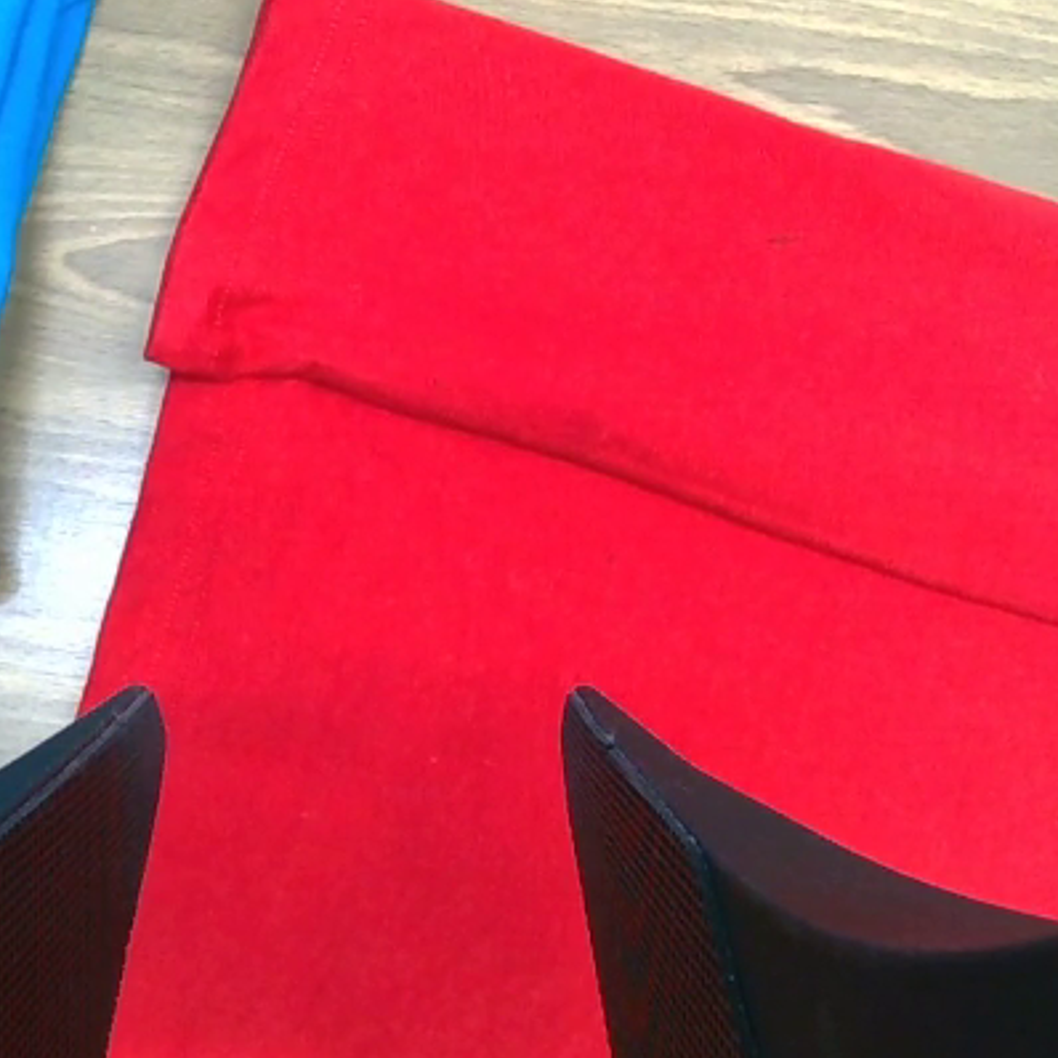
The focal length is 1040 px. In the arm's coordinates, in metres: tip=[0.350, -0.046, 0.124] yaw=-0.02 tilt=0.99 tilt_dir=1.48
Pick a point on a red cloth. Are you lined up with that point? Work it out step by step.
Red cloth: pixel (615, 381)
Spot straight below the gripper: (331, 707)
Error right in the image ≈ 0.070 m
Error up in the image ≈ 0.081 m
Image right, in the arm's axes = (cos(yaw), sin(yaw)) = (cos(-0.02), sin(-0.02)) = (1.000, -0.020)
Image up, in the arm's axes = (-sin(yaw), cos(yaw)) = (0.020, 1.000)
Move = error right × image right + error up × image up = 0.070 × (1.000, -0.020) + 0.081 × (0.020, 1.000) = (0.072, 0.080) m
Target = tip + move = (0.350, -0.046) + (0.072, 0.080) = (0.422, 0.034) m
Distance to move = √(0.072² + 0.080²) = 0.108 m
Lined up (within 0.02 m)? 0.108 ≥ 0.02, so no
